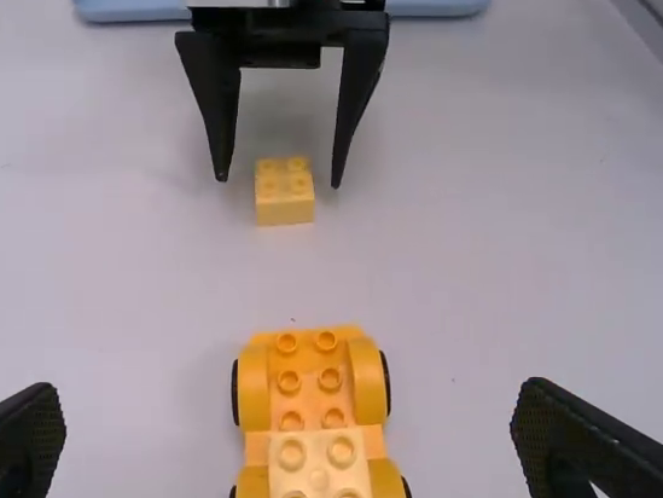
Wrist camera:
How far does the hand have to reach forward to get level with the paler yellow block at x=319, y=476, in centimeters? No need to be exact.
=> Around 3 cm forward.
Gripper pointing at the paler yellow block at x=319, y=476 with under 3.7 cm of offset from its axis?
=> Nope.
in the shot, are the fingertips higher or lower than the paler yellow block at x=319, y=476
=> In the shot, the fingertips appear higher than the paler yellow block at x=319, y=476.
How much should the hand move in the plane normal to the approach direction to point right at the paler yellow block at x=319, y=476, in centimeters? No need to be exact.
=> It's 1 cm right and 6 cm down in the gripper's frame.
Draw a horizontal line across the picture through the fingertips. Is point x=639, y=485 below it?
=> Yep.
